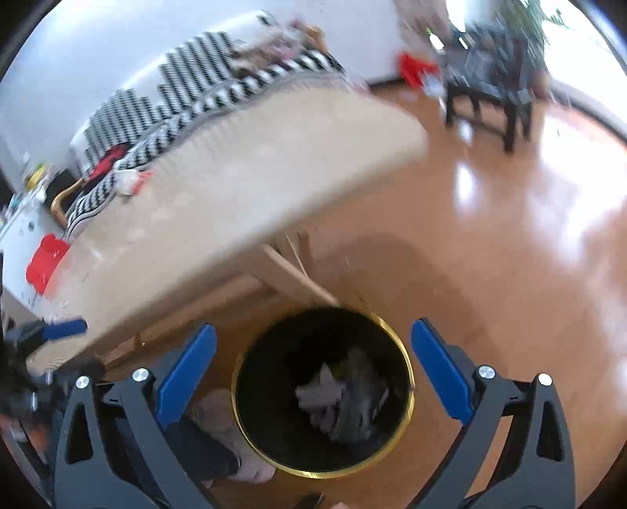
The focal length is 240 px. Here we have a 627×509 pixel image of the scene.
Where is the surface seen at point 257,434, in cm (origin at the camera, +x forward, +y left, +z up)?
(26.7, 8.1, -25.2)

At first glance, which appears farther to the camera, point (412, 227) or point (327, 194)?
point (412, 227)

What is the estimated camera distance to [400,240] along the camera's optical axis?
2.298ft

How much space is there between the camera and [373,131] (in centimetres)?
23.8

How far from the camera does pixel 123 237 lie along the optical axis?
305mm

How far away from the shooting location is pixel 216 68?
1.021 m

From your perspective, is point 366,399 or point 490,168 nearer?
point 366,399

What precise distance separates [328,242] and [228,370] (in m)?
0.493

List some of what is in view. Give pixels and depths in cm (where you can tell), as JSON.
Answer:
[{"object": "light wooden table", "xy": [235, 188], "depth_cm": 24.5}, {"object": "bin", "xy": [408, 376], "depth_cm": 25.0}, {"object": "black stool", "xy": [494, 86]}]

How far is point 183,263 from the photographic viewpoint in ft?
0.640

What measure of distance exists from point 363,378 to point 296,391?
139 millimetres

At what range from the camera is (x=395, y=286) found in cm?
61.3

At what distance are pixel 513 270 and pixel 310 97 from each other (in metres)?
0.694

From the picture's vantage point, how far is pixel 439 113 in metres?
1.173

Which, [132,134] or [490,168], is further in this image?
[132,134]

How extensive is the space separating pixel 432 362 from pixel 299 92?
592 mm

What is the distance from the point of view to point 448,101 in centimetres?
94.8

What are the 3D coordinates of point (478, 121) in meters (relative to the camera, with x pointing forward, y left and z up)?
(0.867, -0.837, 0.693)
